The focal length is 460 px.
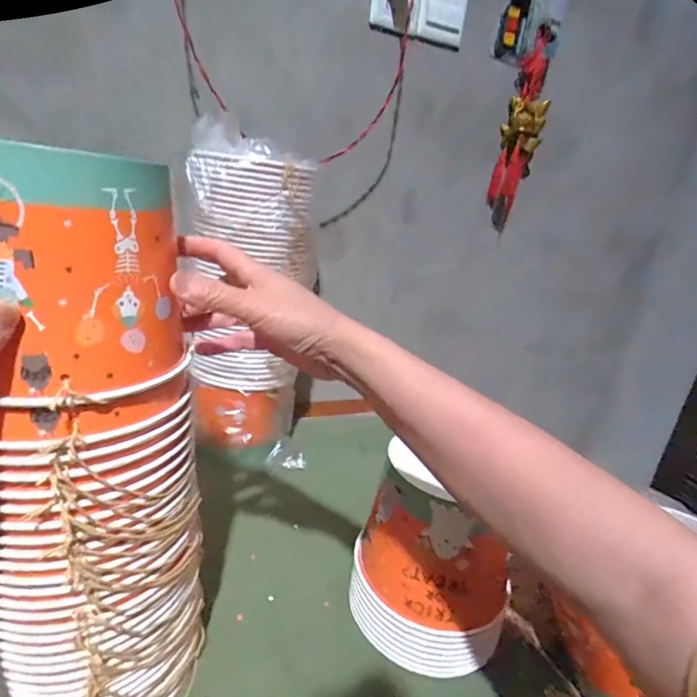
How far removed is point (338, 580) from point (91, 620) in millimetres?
278

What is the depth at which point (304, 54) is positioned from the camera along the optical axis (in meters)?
0.733

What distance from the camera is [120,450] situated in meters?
0.292

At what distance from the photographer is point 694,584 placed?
0.227 meters

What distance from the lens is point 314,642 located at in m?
0.458

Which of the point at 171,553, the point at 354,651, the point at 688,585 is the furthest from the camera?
the point at 354,651

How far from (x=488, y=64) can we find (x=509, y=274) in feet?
2.621

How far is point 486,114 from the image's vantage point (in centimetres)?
86.7

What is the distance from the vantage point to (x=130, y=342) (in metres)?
0.280

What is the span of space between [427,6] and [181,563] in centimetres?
87.0

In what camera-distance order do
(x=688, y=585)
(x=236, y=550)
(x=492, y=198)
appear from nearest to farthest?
(x=688, y=585)
(x=236, y=550)
(x=492, y=198)

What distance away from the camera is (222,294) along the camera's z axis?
29.8 centimetres

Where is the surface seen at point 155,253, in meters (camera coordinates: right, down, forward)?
(-0.121, -0.060, 0.287)

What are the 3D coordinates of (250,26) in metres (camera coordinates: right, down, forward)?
(-0.149, -0.490, 0.699)

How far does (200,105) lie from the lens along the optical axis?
0.697 m

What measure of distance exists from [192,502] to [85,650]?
0.114 meters

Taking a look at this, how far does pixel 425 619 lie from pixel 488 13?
0.969 m

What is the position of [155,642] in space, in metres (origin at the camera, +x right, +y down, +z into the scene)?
(-0.149, 0.227, 0.355)

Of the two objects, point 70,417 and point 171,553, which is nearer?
point 70,417

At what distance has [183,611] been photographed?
0.384 meters

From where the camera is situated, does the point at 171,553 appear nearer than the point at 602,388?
Yes

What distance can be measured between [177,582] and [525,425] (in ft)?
0.953

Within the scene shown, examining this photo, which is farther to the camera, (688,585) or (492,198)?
(492,198)
